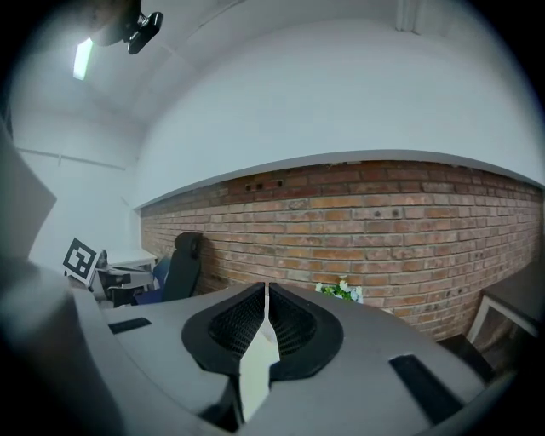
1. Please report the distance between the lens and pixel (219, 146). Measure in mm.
Roughly 647 mm from the viewpoint.
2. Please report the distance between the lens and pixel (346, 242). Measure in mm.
Roughly 519 mm from the viewpoint.
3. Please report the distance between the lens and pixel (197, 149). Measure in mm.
Roughly 735 mm from the viewpoint.
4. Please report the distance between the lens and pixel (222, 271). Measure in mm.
Roughly 799 mm from the viewpoint.
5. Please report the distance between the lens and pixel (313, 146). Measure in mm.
Roughly 446 mm from the viewpoint.
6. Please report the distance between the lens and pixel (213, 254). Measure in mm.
Roughly 835 mm from the viewpoint.
